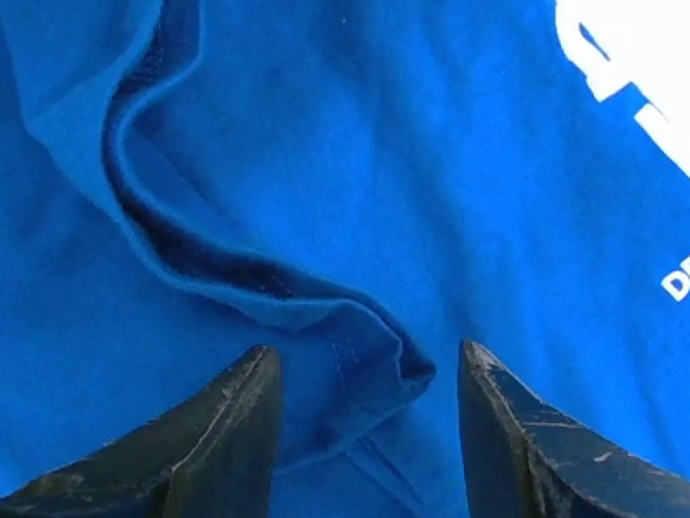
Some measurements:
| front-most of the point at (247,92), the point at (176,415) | the point at (176,415) |
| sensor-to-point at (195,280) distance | 156 mm |
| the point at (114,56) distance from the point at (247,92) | 32 mm |
